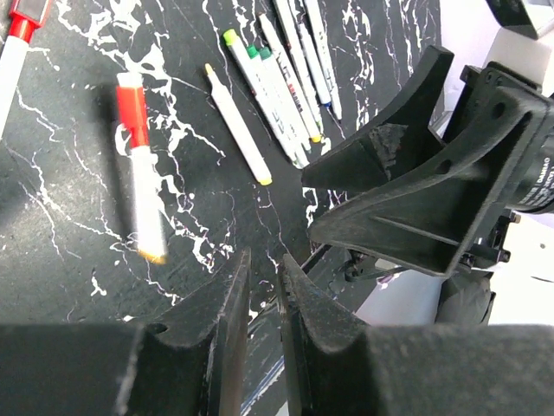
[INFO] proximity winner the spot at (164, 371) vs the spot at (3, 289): spot at (164, 371)
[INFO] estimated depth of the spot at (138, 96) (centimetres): 22.1
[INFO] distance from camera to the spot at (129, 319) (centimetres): 26.0
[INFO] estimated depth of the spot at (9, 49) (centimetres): 17.8
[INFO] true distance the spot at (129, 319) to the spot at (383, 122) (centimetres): 21.9
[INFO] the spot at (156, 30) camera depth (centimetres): 24.1
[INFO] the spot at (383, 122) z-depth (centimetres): 24.4
